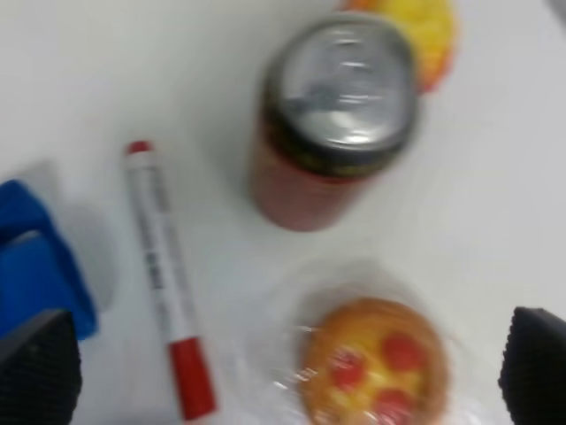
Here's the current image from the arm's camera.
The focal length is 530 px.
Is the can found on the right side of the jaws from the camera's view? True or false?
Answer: true
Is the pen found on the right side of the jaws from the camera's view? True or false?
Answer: false
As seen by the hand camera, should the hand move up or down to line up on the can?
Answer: up
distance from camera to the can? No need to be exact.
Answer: 0.18 meters
